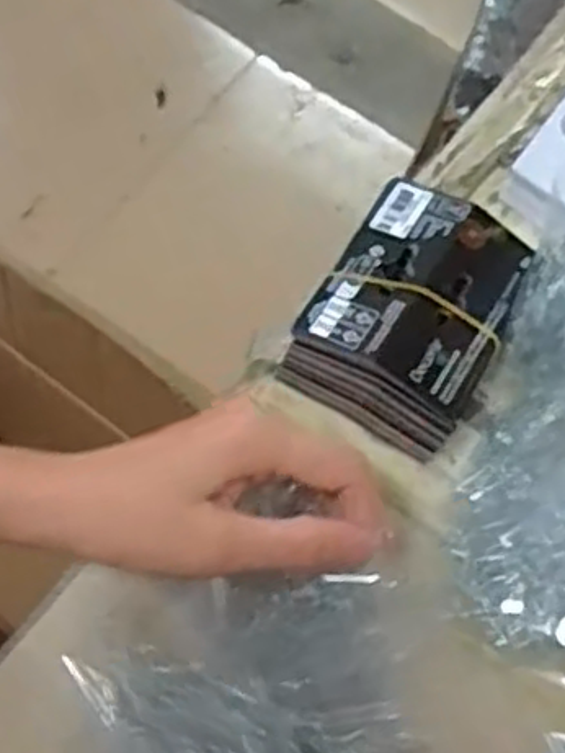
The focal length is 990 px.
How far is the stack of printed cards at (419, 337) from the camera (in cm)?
44.3
